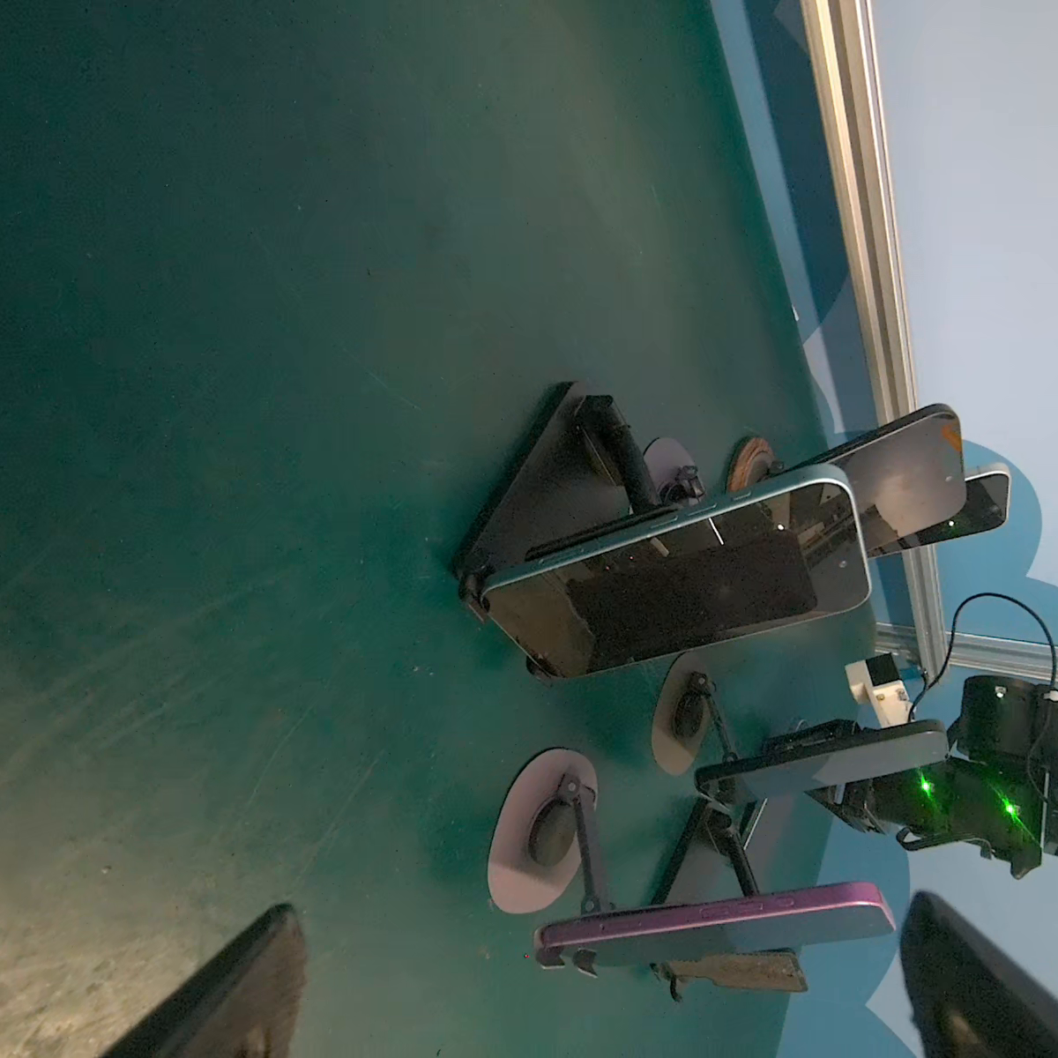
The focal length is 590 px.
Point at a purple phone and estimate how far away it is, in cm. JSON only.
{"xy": [828, 912], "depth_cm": 22.6}
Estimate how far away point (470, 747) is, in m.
0.274
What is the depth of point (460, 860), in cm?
27.6
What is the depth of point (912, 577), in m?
0.710
